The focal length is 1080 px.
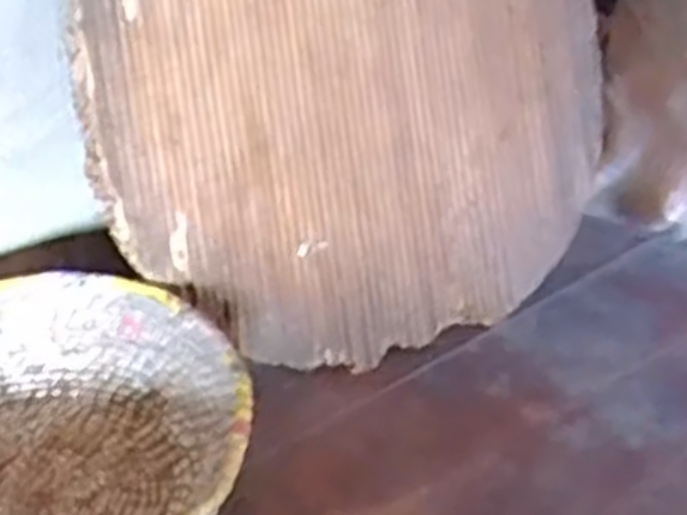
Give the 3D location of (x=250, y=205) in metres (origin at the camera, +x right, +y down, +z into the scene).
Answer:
(-0.064, -0.036, 0.735)

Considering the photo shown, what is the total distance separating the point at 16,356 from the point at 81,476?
0.10 metres

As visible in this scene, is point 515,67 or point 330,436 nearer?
point 330,436

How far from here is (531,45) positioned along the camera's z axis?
0.86 m

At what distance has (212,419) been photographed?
65.7 cm

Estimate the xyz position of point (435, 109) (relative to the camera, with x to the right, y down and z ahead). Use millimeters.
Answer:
(68, -112, 815)

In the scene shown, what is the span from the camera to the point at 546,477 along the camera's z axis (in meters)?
0.70

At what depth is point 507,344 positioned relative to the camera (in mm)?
831

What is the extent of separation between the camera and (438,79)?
2.676 ft

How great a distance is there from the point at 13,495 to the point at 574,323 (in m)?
0.44

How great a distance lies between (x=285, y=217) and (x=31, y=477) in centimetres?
23.8

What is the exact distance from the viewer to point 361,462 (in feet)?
2.29

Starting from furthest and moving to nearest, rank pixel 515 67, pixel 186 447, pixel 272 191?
1. pixel 515 67
2. pixel 272 191
3. pixel 186 447

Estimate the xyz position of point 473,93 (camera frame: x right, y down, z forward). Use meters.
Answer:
(0.099, -0.126, 0.835)

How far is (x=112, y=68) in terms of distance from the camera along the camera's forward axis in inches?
26.18

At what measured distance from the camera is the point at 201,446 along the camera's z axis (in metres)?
0.67

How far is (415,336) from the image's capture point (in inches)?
31.93

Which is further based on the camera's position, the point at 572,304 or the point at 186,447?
the point at 572,304

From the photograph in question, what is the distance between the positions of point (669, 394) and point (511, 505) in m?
0.17

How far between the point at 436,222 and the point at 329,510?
0.24m

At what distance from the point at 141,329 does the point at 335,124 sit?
0.20 m

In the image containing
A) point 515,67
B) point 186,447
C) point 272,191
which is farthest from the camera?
point 515,67
